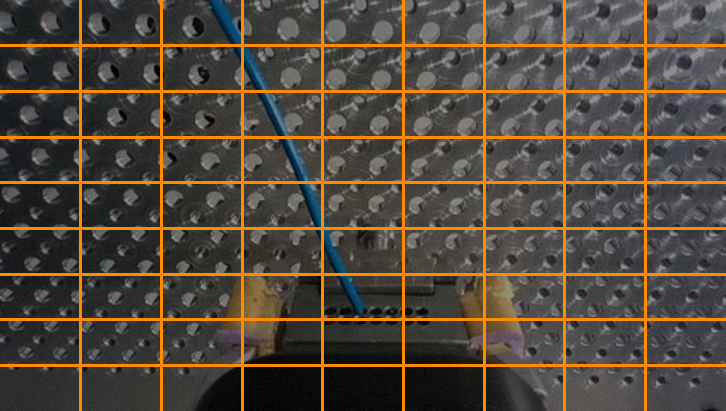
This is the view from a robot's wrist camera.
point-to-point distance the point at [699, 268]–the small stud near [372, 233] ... 17.1 cm
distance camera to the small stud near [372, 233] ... 25.6 cm
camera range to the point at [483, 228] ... 25.9 cm
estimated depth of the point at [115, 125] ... 23.7 cm
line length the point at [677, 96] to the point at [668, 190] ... 4.6 cm
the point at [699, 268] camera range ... 26.9 cm
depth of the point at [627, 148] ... 24.0 cm
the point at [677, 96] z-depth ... 22.9 cm
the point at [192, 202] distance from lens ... 25.4 cm
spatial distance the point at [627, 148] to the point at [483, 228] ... 7.5 cm
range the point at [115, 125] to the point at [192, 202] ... 4.9 cm
